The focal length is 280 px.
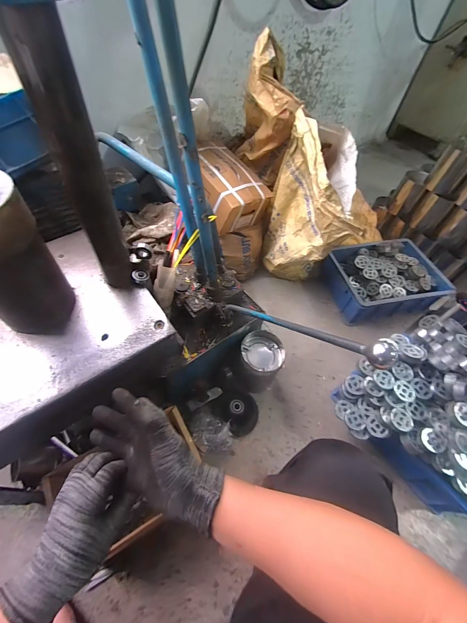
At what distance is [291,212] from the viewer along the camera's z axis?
1000 mm

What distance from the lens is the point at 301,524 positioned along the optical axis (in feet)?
1.032

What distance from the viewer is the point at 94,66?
31.66 inches

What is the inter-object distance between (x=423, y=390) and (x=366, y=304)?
0.369 m

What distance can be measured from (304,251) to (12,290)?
2.712 feet

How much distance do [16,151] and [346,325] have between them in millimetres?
1168

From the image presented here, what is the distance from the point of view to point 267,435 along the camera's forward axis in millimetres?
895

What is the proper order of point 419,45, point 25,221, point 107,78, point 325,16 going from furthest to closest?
1. point 419,45
2. point 325,16
3. point 107,78
4. point 25,221

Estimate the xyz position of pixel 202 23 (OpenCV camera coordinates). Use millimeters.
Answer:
(-104, -965, 870)

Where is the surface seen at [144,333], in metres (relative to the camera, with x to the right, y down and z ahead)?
(-0.174, 0.041, 0.536)

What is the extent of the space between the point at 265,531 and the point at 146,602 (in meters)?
0.608

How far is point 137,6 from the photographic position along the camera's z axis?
34.5cm

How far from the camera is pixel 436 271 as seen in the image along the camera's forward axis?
1.159 m

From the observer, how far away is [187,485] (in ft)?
1.060

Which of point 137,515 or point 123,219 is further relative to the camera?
point 123,219

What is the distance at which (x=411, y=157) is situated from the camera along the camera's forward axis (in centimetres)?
210.4

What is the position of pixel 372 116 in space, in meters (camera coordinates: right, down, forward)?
(0.986, -1.400, 1.956)

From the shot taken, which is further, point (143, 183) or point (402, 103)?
point (402, 103)

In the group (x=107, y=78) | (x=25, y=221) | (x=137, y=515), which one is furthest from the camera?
(x=107, y=78)

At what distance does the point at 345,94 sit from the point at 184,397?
1.883 metres

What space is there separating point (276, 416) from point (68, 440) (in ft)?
1.998

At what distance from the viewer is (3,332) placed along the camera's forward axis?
0.506m
